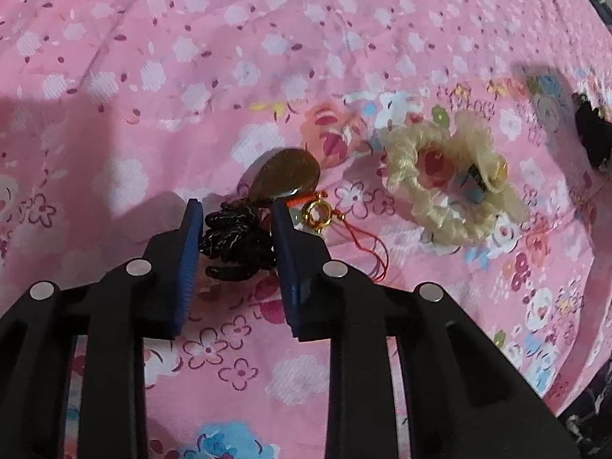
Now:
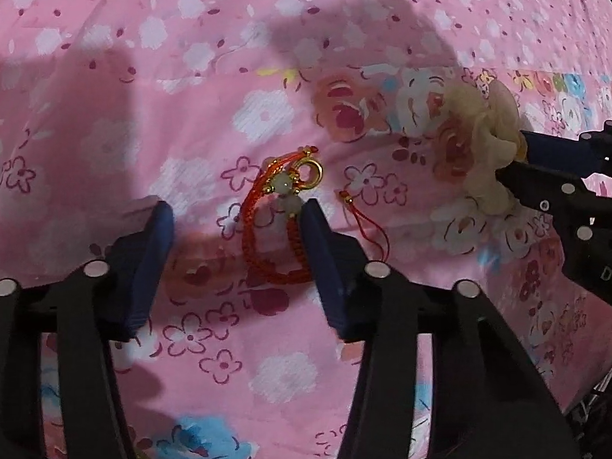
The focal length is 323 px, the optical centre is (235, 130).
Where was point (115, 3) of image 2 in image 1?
[116, 50]
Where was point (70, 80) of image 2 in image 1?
[82, 124]
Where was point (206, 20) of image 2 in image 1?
[200, 62]
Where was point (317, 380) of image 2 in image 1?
[328, 380]
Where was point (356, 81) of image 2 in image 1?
[339, 109]
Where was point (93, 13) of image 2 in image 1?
[98, 61]
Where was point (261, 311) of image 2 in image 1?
[271, 320]
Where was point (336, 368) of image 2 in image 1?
hidden
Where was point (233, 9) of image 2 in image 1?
[224, 51]
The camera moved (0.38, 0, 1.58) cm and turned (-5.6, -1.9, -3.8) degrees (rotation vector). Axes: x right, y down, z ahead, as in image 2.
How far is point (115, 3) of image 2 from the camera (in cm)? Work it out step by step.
In image 1: (116, 50)
Lens distortion: too large to triangulate
Estimated depth ≈ 13.2 cm
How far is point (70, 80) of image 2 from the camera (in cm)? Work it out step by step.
In image 1: (82, 124)
Lens distortion: too large to triangulate
Estimated depth ≈ 11.7 cm
